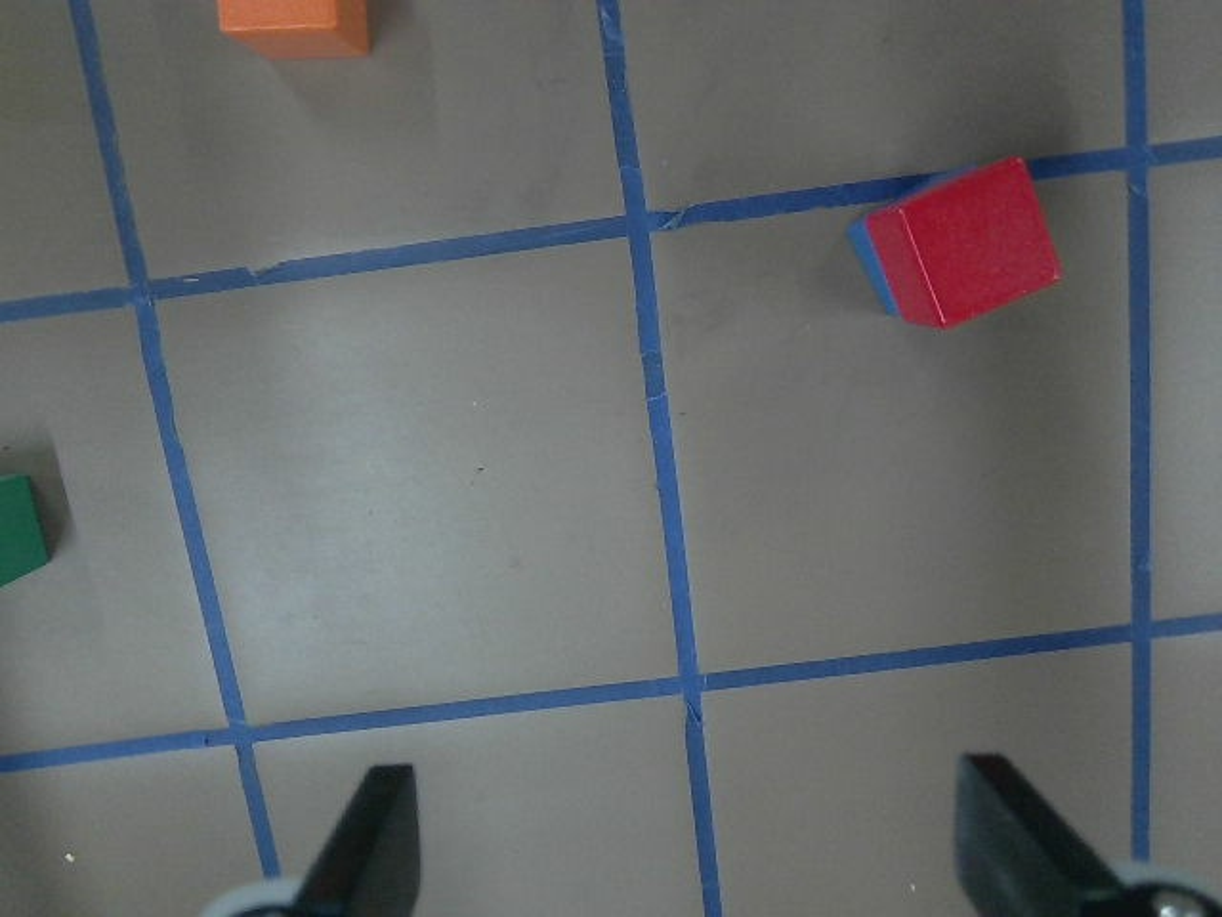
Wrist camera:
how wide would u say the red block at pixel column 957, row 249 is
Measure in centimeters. about 5.2 cm
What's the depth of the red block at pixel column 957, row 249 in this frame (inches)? about 13.2 in
